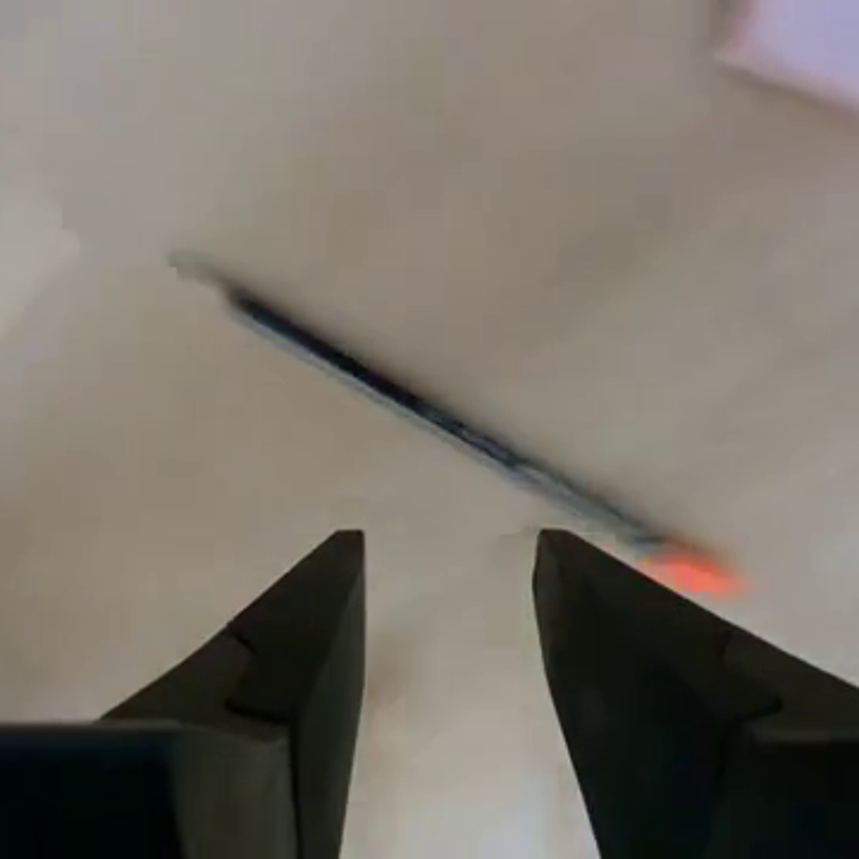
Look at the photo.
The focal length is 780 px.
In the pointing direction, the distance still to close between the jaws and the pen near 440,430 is 0.112m.
